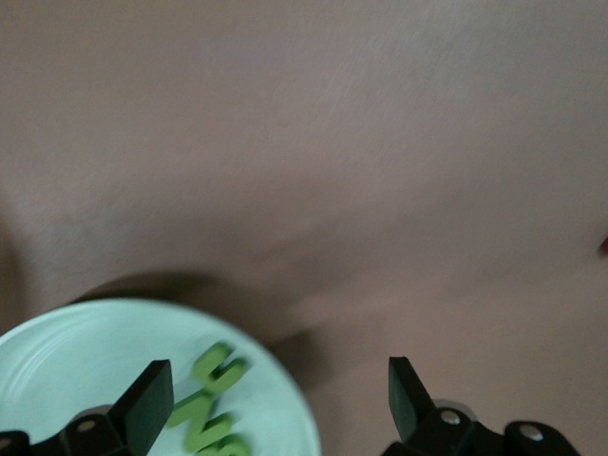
The green plate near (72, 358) is positioned to the gripper's left.
The approach-axis offset between the TCP and the green plate is 0.04 m.
